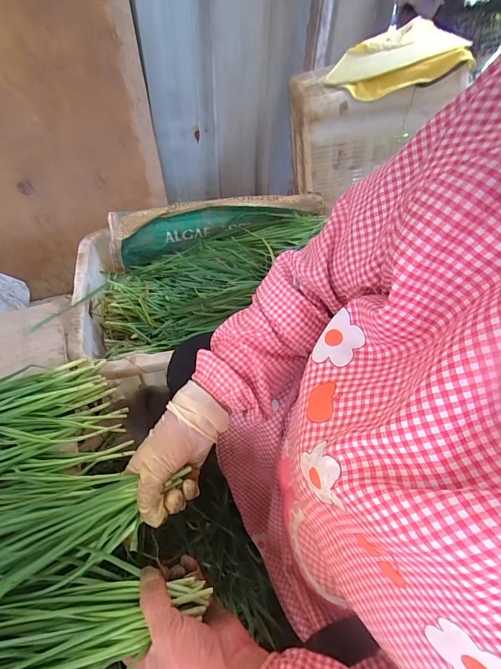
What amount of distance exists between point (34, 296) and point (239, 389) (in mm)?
1133

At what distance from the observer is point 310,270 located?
1.106ft

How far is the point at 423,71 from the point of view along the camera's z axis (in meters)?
0.715

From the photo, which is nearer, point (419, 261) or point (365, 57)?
point (419, 261)

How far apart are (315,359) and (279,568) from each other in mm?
299

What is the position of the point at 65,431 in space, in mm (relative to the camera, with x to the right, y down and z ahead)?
(-223, 117, 414)

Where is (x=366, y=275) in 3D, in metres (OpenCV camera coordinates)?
(0.093, -0.047, 0.276)

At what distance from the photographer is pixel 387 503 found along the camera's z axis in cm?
17.4

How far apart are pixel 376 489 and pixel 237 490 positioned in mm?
369

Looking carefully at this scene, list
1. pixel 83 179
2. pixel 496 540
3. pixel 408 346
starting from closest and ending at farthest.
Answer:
1. pixel 496 540
2. pixel 408 346
3. pixel 83 179

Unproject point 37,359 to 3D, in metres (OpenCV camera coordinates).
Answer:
(-0.316, 0.037, 0.508)

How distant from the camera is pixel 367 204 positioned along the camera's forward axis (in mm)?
278

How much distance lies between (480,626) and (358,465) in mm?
83

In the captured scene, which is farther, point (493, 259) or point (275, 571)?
point (275, 571)

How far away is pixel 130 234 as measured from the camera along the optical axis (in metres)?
0.814

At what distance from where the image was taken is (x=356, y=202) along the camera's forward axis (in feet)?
0.965

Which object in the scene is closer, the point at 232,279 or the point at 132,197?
the point at 232,279

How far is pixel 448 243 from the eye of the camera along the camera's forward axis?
0.187m

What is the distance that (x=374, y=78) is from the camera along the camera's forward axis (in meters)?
0.750

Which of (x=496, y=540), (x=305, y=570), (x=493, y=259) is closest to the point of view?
(x=496, y=540)

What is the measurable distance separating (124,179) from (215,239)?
454mm

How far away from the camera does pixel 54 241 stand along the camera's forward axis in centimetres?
110.1

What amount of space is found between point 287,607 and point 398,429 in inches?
13.00
